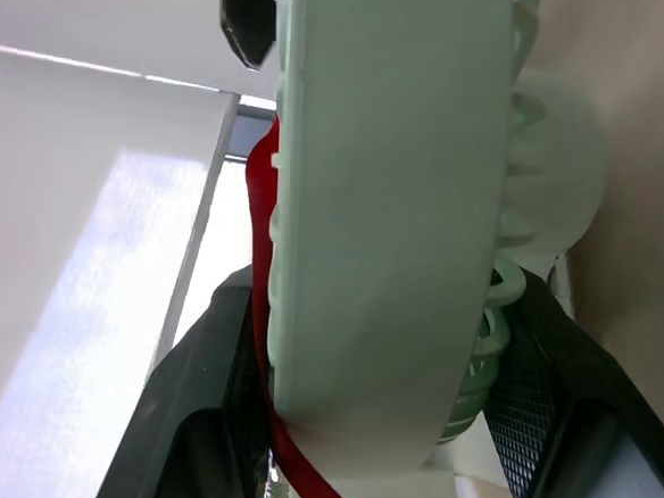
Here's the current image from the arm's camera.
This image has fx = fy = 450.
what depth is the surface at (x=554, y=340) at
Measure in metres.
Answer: 0.064 m or so.
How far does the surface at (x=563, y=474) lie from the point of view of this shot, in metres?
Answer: Roughly 0.061 m from the viewpoint.
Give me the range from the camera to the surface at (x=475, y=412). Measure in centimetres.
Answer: Approximately 7.3 cm.
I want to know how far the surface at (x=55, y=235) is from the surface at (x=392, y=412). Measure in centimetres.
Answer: ~95.3 cm
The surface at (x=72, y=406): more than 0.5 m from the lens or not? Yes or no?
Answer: Yes
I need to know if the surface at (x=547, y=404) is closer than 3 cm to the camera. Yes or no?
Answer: No
